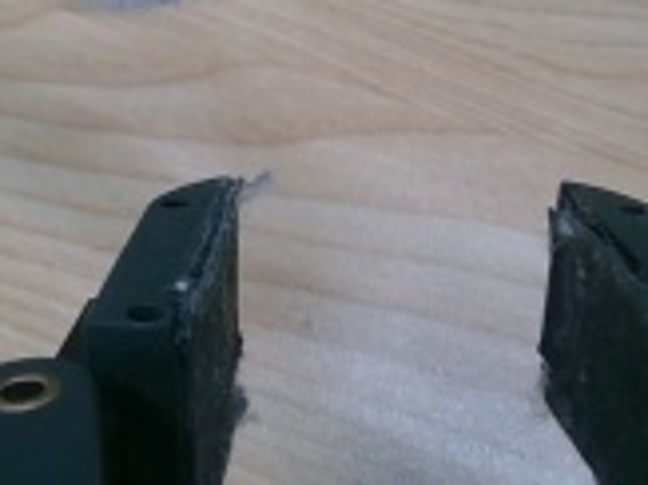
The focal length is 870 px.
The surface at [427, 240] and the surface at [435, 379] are 2.8 centimeters apart.
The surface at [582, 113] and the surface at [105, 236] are 9.7 centimeters apart.
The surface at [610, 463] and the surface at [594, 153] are 8.8 centimeters apart.
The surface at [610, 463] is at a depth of 9.0 centimeters.
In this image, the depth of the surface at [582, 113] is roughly 17.2 centimeters.
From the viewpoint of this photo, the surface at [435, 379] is 14.1 centimeters away.
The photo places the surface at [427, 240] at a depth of 15.7 centimeters.
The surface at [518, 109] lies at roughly 17.4 centimeters from the camera.
